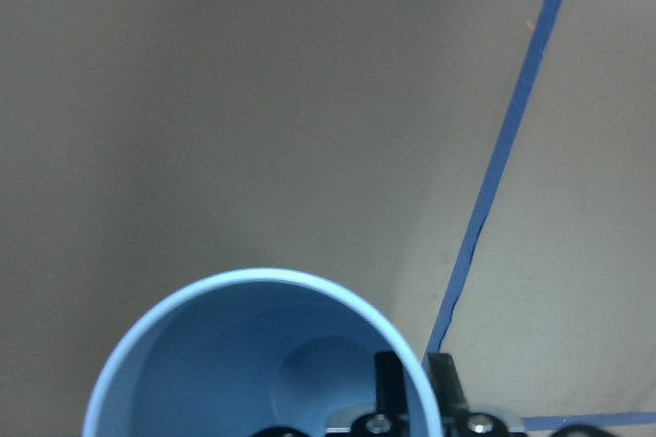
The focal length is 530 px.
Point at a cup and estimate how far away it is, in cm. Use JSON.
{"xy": [248, 350], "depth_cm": 18.7}
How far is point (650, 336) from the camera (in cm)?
34.4
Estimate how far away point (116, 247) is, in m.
0.175
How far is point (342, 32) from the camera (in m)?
0.190
